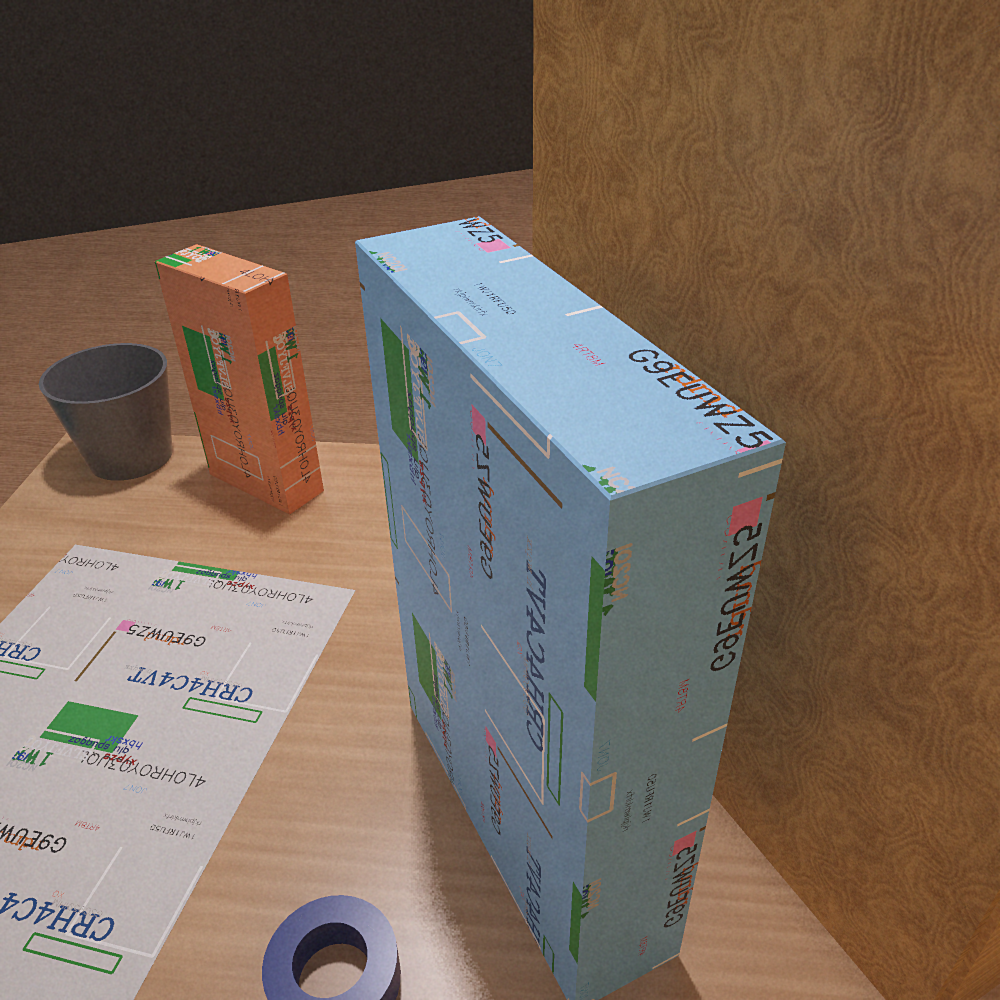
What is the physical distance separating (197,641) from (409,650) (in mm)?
164

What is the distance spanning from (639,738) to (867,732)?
0.373 ft

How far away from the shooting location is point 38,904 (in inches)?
16.87

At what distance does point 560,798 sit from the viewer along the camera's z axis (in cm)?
31.9

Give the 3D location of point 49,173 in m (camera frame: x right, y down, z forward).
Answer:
(-1.384, -1.003, 2.791)

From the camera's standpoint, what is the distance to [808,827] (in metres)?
0.400

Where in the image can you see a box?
(563, 581)

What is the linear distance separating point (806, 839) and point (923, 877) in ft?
0.221

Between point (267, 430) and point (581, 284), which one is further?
point (267, 430)

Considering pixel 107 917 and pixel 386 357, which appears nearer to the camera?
pixel 386 357

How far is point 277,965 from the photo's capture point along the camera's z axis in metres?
0.385

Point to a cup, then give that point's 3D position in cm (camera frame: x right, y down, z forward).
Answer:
(119, 422), at (-27.7, -5.6, 66.1)

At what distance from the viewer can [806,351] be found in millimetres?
313

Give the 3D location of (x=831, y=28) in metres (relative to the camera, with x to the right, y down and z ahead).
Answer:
(0.096, -0.137, 0.264)

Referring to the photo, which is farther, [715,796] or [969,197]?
[715,796]

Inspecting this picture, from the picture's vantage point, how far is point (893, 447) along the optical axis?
0.956 ft

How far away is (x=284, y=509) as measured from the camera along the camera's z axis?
661mm

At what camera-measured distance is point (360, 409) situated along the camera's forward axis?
6.669 feet

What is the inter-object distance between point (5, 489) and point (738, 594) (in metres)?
1.877
